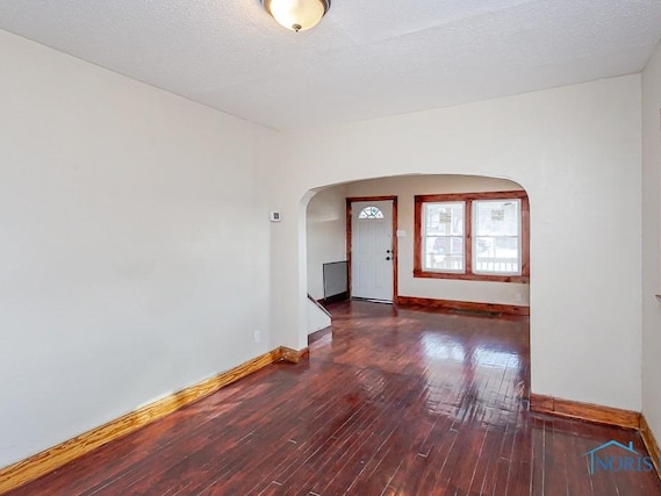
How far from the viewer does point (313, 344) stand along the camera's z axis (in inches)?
187

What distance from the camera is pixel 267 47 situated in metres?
2.28

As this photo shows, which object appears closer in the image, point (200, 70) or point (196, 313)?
point (200, 70)

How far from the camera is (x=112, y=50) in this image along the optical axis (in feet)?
7.80

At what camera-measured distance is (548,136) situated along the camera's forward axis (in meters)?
2.87

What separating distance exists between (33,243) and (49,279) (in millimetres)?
238

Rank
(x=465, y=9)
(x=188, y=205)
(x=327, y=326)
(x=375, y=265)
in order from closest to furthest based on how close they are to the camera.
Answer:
(x=465, y=9) < (x=188, y=205) < (x=327, y=326) < (x=375, y=265)

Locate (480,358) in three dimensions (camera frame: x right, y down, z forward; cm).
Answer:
(168, 123, 417)

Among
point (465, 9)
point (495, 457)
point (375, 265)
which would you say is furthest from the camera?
point (375, 265)

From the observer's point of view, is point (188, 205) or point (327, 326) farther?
point (327, 326)

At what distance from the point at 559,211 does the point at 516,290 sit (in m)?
3.98

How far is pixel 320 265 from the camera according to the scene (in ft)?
23.5

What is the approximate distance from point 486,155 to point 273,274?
2.48 m

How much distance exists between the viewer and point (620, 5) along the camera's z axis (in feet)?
5.97

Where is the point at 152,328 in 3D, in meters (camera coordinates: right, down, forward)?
(-1.39, 0.63, 2.99)

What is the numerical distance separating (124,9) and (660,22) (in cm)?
279

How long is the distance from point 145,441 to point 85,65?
257 centimetres

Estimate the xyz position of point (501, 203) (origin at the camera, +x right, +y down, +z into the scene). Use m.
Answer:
(3.03, -0.78, 6.60)

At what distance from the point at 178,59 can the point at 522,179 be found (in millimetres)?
2667

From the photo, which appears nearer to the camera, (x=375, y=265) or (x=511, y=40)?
(x=511, y=40)

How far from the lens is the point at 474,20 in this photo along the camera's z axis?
6.44 ft

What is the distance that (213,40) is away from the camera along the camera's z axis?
2205 mm

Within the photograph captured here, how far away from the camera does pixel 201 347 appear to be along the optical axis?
3404mm
